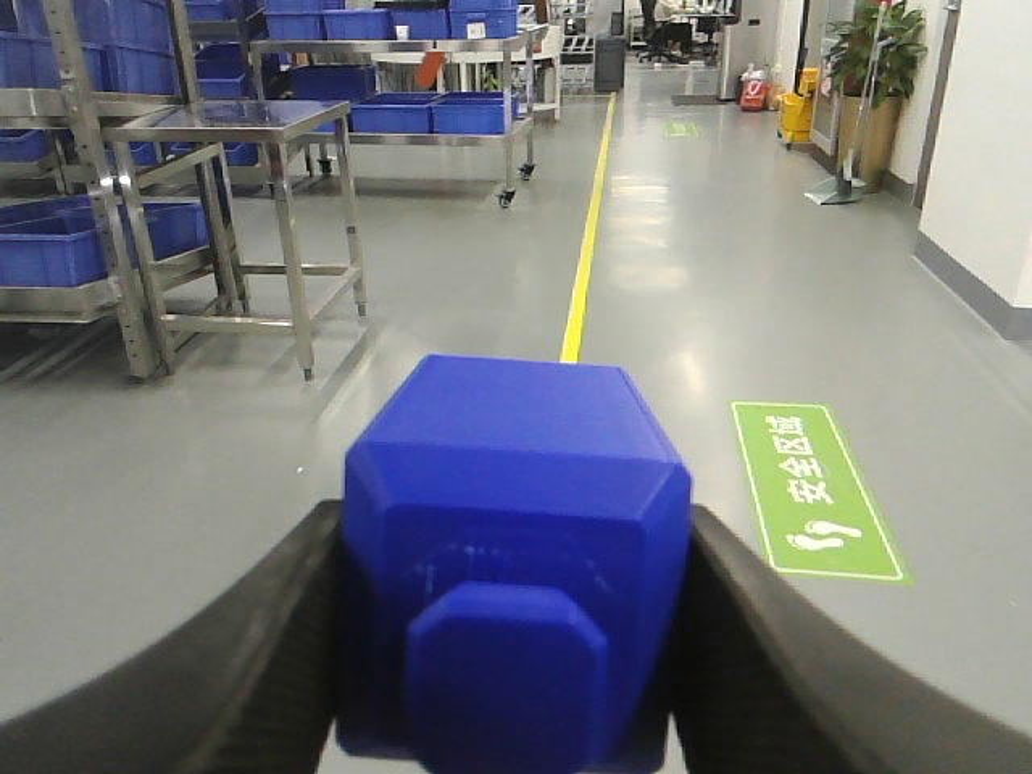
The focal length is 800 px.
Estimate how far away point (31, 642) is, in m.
1.50
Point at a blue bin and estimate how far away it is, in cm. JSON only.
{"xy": [518, 492], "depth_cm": 9.5}
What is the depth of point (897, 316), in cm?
289.0
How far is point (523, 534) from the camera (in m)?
0.09
